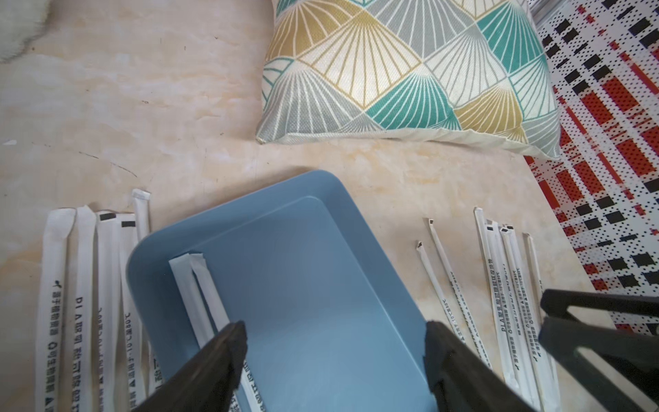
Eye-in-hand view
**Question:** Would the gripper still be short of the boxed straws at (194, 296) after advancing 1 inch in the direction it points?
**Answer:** Yes.

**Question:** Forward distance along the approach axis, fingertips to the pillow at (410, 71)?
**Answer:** About 184 millimeters, forward only.

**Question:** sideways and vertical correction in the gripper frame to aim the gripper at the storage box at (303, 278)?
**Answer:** The alignment correction needed for the storage box at (303, 278) in the gripper frame is 29 millimeters left and 75 millimeters down.

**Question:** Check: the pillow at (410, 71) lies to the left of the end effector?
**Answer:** No.

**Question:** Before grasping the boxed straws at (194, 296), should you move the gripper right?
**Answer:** No.

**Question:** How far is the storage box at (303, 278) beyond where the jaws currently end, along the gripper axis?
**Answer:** About 109 millimeters, forward only.

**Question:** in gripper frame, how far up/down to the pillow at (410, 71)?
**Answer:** The gripper's vertical error to the pillow at (410, 71), expressed in its own frame, is 93 millimeters up.

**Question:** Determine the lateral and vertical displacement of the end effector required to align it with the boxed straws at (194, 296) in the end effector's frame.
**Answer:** Move the gripper 112 millimeters left and 59 millimeters down.

